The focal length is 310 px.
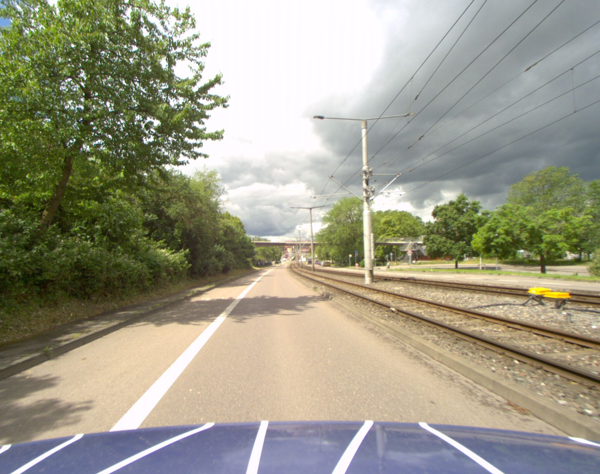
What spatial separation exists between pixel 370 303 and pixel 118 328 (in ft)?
27.0

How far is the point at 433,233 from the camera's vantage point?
174ft

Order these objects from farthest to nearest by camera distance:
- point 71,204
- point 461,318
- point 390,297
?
point 390,297 > point 71,204 > point 461,318

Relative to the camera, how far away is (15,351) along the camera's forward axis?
5.12 m

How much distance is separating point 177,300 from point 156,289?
8.33 feet

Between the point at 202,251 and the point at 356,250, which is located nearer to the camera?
the point at 202,251

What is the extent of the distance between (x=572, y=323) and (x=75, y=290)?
42.8ft

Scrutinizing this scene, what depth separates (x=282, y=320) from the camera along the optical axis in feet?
29.2

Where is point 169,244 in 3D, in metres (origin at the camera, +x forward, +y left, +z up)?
(20.64, 9.21, -0.57)

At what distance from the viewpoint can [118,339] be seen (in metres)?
6.59

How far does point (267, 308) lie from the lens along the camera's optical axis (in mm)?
11169

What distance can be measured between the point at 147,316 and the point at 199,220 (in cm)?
1260

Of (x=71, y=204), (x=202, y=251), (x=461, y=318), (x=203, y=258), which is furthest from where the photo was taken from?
(x=203, y=258)

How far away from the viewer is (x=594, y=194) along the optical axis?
50544 millimetres

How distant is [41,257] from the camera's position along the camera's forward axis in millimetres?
7183

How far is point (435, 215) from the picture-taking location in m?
54.2

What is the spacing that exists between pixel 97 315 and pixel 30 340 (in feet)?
9.66

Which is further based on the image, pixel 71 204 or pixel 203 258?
pixel 203 258

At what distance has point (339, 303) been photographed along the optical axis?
37.2 feet

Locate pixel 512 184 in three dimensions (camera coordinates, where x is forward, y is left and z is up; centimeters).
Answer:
(5718, -3486, 826)

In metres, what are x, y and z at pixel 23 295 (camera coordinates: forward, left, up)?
(6.64, 6.71, -1.40)

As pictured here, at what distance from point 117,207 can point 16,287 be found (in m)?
6.21

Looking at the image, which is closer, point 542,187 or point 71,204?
point 71,204
